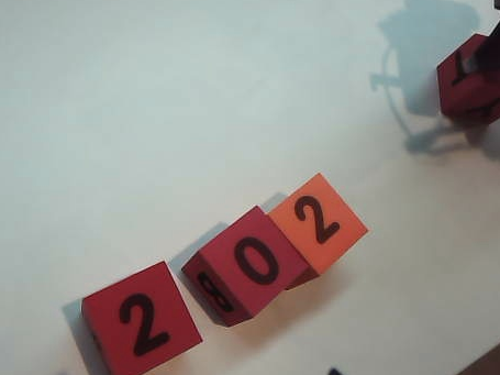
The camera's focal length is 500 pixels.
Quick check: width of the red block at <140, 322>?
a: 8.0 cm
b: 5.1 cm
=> b
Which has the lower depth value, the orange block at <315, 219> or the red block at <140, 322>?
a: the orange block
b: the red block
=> b
